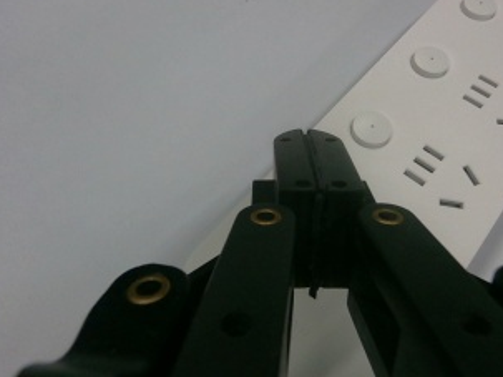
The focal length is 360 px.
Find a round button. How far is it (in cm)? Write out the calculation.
Position in the image: (371, 128)
Opposite edges: (351, 130), (390, 130)
Size in pixels = 390 - 351 = 39 px
True size ≈ 1.4 cm
Distance from the camera = focal length · true size / size in pixels = 360 · 1.4 / 39 = 12.9 cm
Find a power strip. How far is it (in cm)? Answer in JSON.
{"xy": [444, 122], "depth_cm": 13.3}
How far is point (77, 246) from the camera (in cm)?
14.6
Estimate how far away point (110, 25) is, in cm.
20.4
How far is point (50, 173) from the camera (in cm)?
16.2
